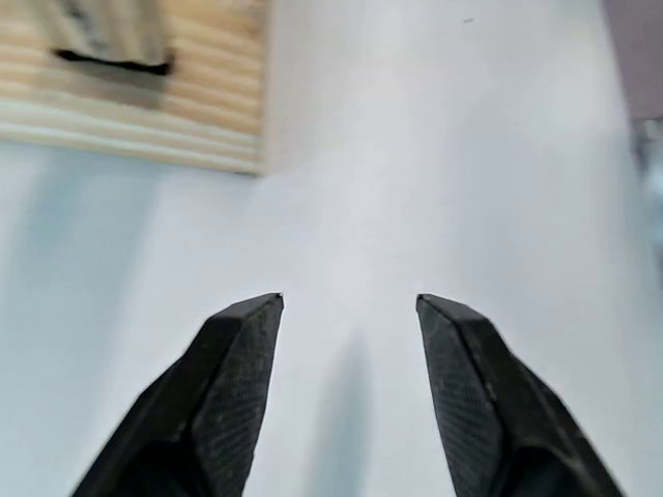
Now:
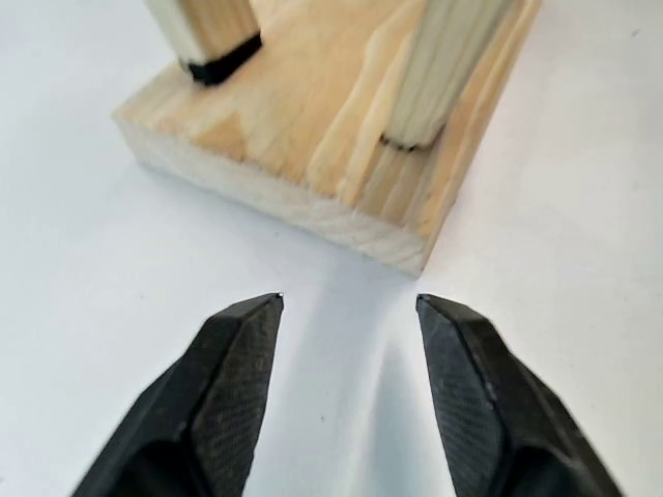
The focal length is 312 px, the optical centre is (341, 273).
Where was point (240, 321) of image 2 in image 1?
on the gripper
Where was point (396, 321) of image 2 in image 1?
hidden
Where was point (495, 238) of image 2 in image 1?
[301, 259]
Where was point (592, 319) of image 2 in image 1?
[372, 333]
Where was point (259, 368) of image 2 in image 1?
on the gripper
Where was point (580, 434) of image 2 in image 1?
on the gripper
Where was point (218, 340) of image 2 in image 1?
on the gripper
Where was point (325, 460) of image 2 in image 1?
out of view
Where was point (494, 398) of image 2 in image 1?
on the gripper
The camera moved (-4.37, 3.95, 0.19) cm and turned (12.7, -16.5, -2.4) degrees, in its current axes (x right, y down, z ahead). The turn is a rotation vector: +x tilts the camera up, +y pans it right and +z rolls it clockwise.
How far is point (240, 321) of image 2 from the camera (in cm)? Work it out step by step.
Same point in image 1: it moves with the camera, so can't triangulate
Depth ≈ 7.1 cm
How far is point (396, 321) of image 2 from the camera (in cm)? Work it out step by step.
Same point in image 1: hidden, so can't triangulate
Depth ≈ 11.8 cm
